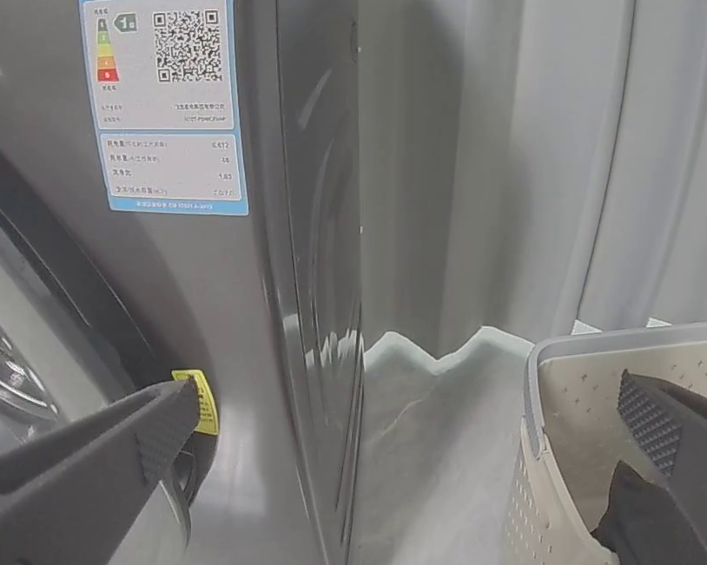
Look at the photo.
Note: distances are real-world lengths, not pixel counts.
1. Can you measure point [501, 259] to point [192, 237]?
773 mm
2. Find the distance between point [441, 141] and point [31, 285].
620 mm
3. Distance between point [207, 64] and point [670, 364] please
576 mm
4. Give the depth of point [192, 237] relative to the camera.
195 mm
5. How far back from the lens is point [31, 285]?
175 mm
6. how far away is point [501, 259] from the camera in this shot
877 mm
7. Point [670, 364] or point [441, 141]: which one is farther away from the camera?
point [441, 141]
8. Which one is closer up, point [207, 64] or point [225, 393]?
point [207, 64]
